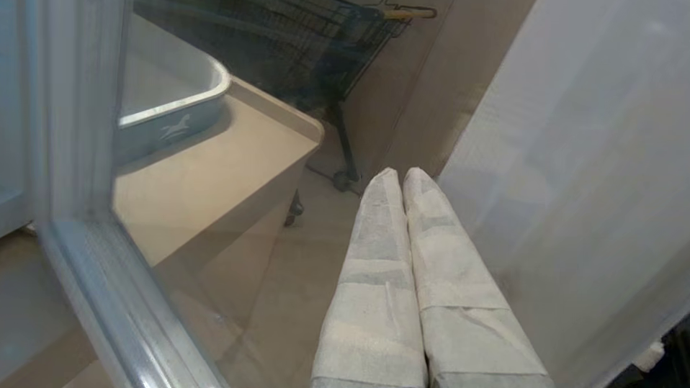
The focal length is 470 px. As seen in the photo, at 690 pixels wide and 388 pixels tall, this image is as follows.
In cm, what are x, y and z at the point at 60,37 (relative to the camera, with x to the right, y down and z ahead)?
(-18.3, -10.1, 31.2)

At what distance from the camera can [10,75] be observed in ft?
1.082

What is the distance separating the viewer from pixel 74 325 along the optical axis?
0.402m

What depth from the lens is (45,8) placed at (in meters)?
0.304

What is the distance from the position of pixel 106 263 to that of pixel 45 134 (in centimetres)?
10.7

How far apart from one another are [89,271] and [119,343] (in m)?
0.079

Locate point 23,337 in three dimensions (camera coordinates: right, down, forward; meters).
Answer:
(-0.255, 0.114, 0.376)

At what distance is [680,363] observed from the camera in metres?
0.423

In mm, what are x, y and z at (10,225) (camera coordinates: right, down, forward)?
(-293, 28, 420)

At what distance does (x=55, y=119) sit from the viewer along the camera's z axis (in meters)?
0.345

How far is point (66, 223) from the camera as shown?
1.301 ft

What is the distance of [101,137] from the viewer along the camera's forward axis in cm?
37.2

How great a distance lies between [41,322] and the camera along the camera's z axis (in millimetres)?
391

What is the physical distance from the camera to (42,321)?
39.3cm
